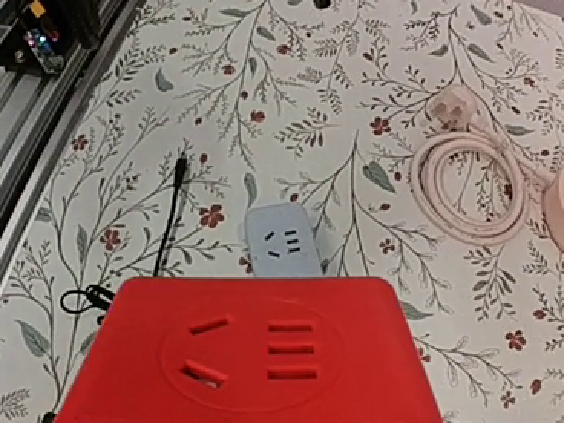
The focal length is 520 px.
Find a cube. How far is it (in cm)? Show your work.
Location: (282, 242)
Opposite edges: (248, 249), (313, 237)
Span in the image = √((313 − 248)² + (249 − 237)²) = 66 px
True span ≈ 4.5 cm
Depth = focal length × true span / span in the image = 520 × 4.5 / 66 = 35.5 cm
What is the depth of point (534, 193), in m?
0.40
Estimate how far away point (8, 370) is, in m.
0.33
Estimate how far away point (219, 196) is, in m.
0.40
